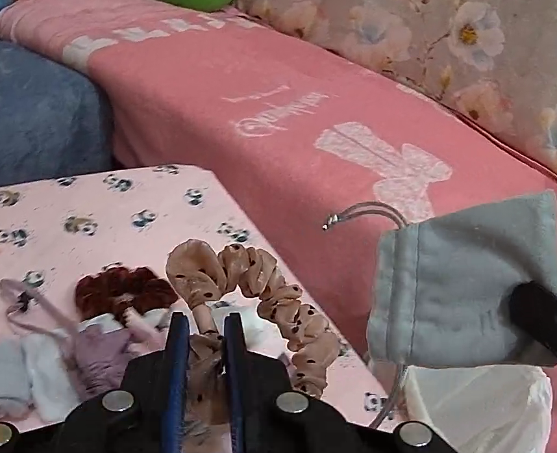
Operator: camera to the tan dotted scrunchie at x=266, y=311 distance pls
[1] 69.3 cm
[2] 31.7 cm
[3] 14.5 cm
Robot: 3
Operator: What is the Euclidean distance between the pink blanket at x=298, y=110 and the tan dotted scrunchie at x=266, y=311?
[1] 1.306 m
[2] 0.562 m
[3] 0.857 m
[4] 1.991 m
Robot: 2
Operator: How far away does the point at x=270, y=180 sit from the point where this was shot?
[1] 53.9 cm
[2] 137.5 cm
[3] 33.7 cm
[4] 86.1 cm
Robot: 1
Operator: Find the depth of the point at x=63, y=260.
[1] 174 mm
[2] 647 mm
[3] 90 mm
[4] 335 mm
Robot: 4
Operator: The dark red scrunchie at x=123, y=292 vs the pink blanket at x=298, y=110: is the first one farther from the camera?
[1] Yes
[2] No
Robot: 2
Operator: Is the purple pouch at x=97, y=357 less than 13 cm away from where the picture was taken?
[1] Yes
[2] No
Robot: 2
